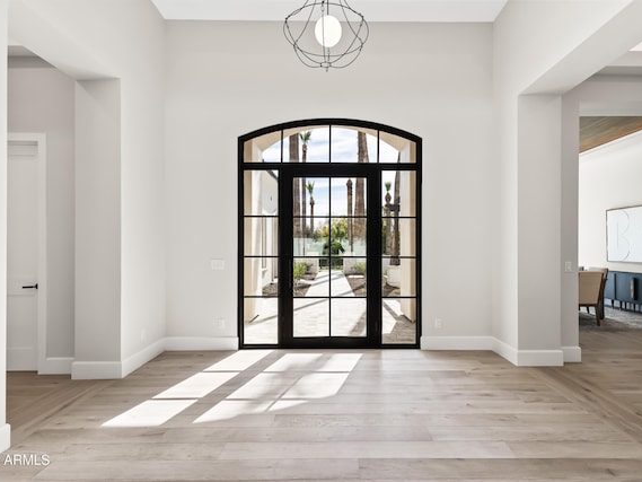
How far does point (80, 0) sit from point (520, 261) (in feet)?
14.5

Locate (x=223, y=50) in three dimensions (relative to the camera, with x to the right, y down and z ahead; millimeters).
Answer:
(-1105, -2174, 5346)

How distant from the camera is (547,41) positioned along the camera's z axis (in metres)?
3.97

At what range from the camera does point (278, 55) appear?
5.33m

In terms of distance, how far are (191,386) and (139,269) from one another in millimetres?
1338

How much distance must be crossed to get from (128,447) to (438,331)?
354 centimetres

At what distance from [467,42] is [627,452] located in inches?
172

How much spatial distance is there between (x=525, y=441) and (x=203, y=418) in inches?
83.3

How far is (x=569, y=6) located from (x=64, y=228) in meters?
4.71

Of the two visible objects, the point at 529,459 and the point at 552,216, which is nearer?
the point at 529,459

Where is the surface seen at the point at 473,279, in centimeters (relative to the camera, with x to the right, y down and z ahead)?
(174, 44, 529)

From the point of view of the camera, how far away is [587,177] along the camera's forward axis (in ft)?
35.0

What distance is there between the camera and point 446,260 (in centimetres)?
530

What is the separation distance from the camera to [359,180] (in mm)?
5418

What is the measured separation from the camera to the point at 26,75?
14.5ft

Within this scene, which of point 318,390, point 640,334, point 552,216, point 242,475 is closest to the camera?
point 242,475

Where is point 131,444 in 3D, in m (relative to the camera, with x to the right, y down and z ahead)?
(-1.15, 1.23, 2.86)

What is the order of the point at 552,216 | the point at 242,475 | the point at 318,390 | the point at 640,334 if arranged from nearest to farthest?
the point at 242,475
the point at 318,390
the point at 552,216
the point at 640,334

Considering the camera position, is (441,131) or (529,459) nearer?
(529,459)

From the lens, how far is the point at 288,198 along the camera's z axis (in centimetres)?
541

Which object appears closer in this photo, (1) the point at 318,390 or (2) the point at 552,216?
(1) the point at 318,390

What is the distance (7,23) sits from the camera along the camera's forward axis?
2.92 metres

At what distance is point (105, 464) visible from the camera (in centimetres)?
259
